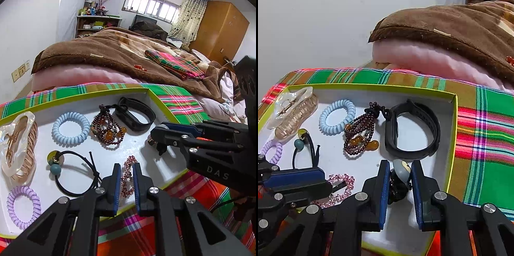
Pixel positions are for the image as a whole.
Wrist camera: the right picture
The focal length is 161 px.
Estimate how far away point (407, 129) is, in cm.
17.1
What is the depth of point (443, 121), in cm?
15.9
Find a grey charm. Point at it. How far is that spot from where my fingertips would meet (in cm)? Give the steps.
Where the fingertips would meet: pixel (400, 169), depth ≈ 12.9 cm
Grey charm: pixel (401, 172), depth ≈ 10.7 cm
Ahead = object depth − fingertip depth = 10.7 − 12.9 = -2.2 cm
Right of the fingertips ≈ 0.1 cm
Down from the fingertips ≈ -0.4 cm
Distance = √(ahead² + right² + down²) = √((-2.2)² + 0.1² + (-0.4)²) = 2.2 cm
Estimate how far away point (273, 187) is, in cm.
9.6
